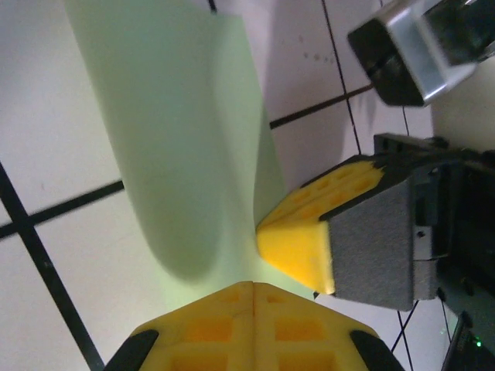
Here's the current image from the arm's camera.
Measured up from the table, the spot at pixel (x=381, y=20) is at 60 mm.
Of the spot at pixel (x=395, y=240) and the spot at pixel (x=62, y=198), the spot at pixel (x=395, y=240) is higher.
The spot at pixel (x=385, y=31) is 61 mm above the table.
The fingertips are 37 mm off the table.
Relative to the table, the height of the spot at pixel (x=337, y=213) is 44 mm.
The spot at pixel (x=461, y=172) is 77 mm above the table.
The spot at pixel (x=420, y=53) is 71 mm above the table.
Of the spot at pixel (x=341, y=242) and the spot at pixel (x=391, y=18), the spot at pixel (x=391, y=18) is higher.
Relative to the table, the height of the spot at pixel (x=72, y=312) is 0 mm.
